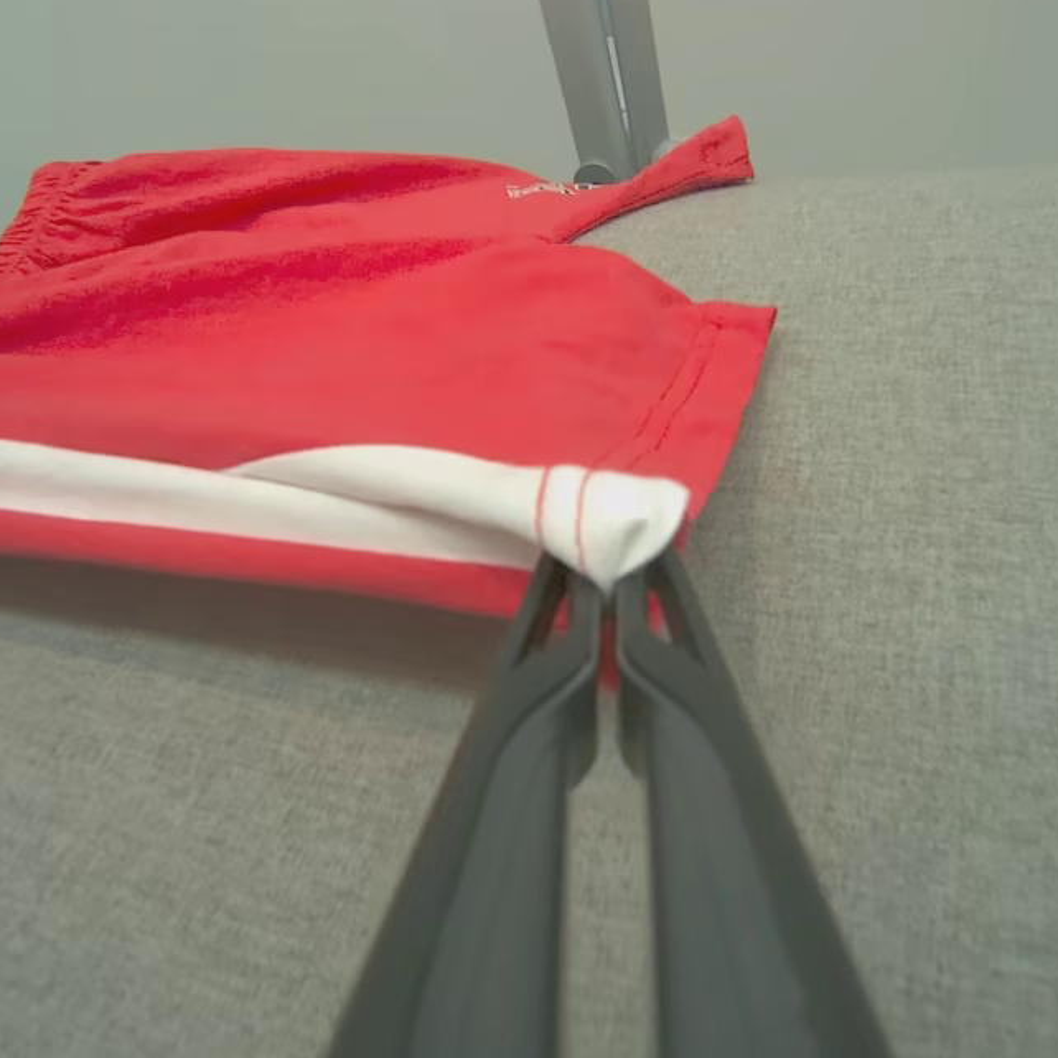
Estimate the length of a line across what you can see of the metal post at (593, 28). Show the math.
True size ≈ 7.2 cm
Edges: (548, 36), (651, 20)
Size in the image = √((651 - 548)² + (36 - 20)²) = 104 px
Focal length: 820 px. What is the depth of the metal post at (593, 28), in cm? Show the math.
Depth = focal length × true size / size in the image = 820 × 7.2 / 104 = 56.8 cm
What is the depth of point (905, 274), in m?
0.230
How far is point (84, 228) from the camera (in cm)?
32.3
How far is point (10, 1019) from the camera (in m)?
0.135
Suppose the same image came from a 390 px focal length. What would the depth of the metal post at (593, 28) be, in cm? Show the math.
Depth = focal length × true size / size in the image = 390 × 7.2 / 104 = 27.0 cm
